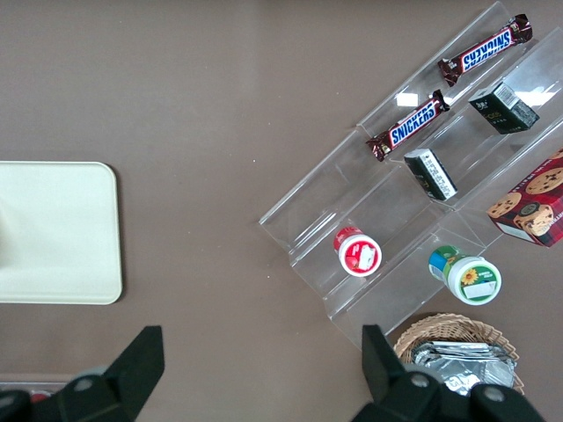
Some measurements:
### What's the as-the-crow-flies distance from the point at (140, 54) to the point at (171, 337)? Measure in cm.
About 50cm.

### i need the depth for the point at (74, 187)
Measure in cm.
I'd say 60cm.

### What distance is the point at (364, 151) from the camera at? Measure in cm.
Approximately 58cm.

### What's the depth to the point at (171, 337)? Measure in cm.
The camera is 65cm from the point at (171, 337).

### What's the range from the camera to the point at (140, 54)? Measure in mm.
I'd estimate 570mm.

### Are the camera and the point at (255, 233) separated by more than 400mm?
yes

